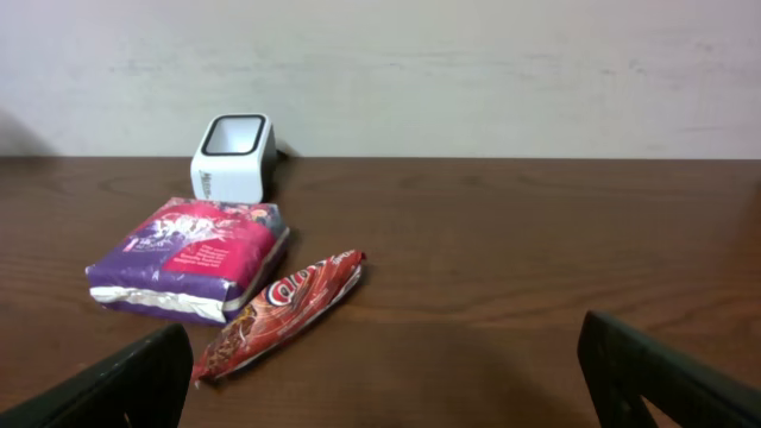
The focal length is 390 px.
Relative to the gripper in the camera image, which side does the red wrapper seen at (297, 297) leave unoccupied, left or right?
right
If the gripper closed right now aiming at the red wrapper seen at (297, 297), on which side of the red wrapper seen at (297, 297), from the camera's view, would the gripper close, left or right?
right
Which direction, right or left, in the camera's frame, would you tell someone to slide the snack wrapper seen at (186, 269) so it sits level with the gripper side to side?
right
